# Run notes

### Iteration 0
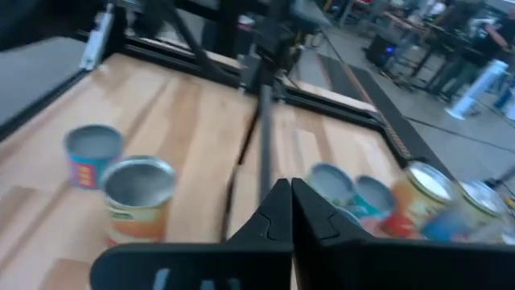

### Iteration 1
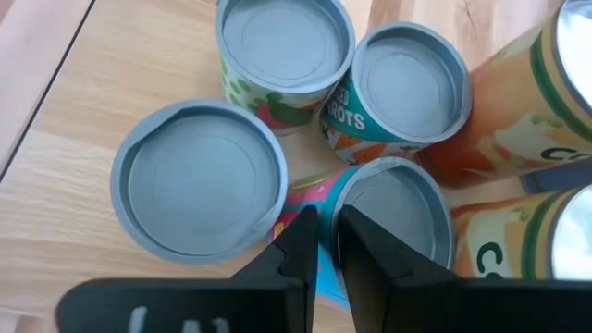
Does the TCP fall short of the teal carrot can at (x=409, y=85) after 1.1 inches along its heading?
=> yes
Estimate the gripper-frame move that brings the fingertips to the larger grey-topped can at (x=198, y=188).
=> left 2.0 inches; up 0.3 inches; forward 0.4 inches
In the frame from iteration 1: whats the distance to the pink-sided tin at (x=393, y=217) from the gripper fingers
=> 1.2 inches
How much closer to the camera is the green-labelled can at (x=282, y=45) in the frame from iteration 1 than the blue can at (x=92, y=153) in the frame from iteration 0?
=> 7.1 inches
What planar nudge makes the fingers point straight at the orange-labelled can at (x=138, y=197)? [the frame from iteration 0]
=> left 5.2 inches; down 3.1 inches
